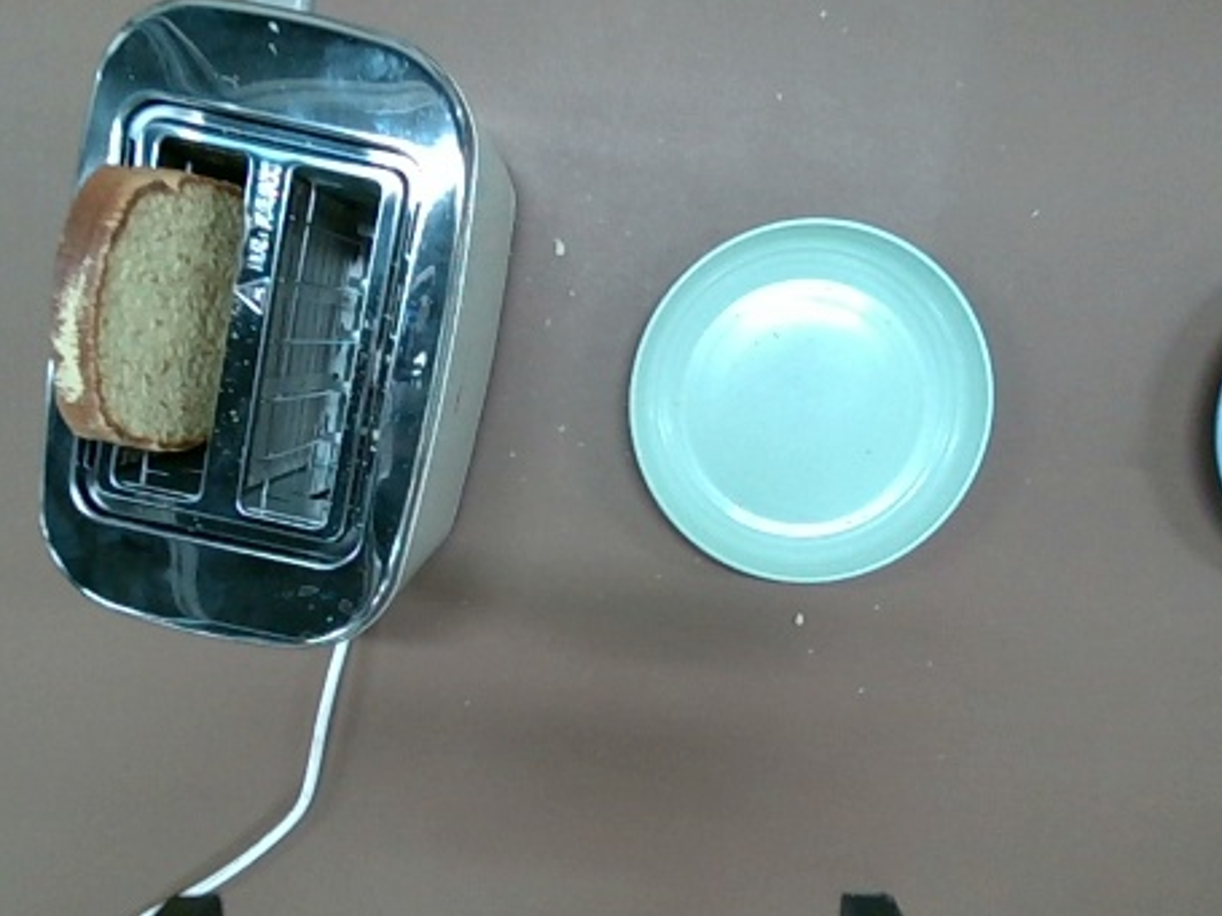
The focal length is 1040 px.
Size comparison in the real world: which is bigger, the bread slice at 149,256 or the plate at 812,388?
plate
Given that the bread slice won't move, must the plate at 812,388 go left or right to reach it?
left
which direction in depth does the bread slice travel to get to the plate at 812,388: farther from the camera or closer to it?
farther
